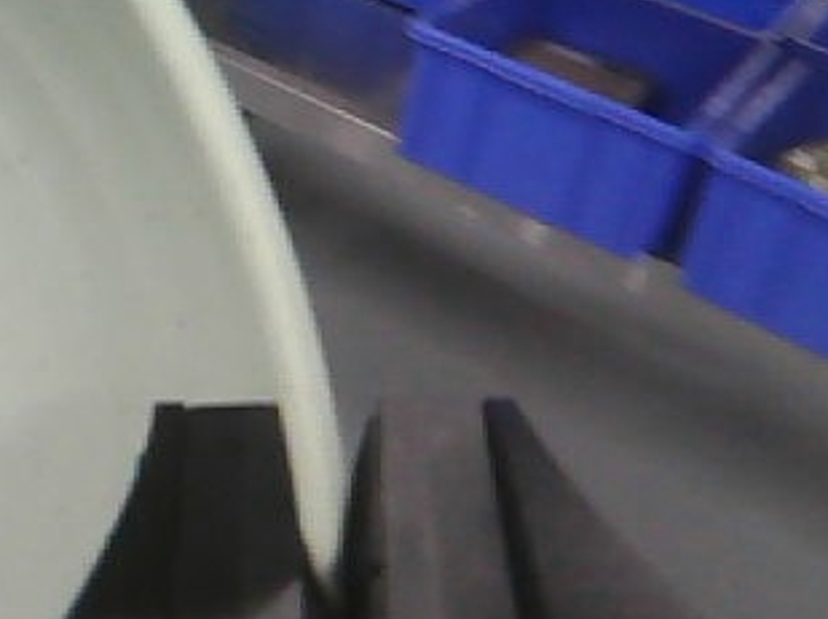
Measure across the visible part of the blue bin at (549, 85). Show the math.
Real size ≈ 36.9 cm
Endpoints: (414, 26), (697, 150)
Size in the image = √((697 - 414)² + (150 - 26)²) = 309 px
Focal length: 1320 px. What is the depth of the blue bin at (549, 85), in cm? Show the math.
Distance from the camera = focal length · real size / size in the image = 1320 · 36.9 / 309 = 157.6 cm
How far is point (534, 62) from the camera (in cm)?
185.6
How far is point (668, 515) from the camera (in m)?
1.697
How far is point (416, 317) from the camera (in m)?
1.960
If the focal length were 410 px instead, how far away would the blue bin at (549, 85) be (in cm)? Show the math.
Distance from the camera = focal length · real size / size in the image = 410 · 36.9 / 309 = 49.0 cm
